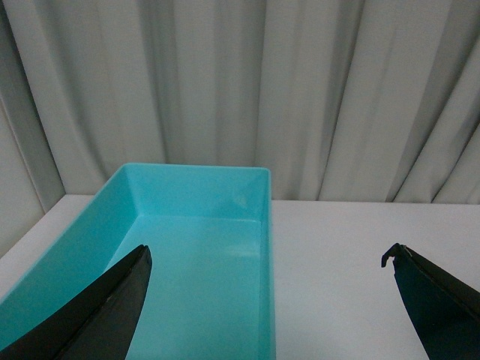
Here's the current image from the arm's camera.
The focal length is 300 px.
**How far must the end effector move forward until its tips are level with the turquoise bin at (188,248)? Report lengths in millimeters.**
273 mm along the approach axis.

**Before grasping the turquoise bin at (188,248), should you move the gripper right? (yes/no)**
No.

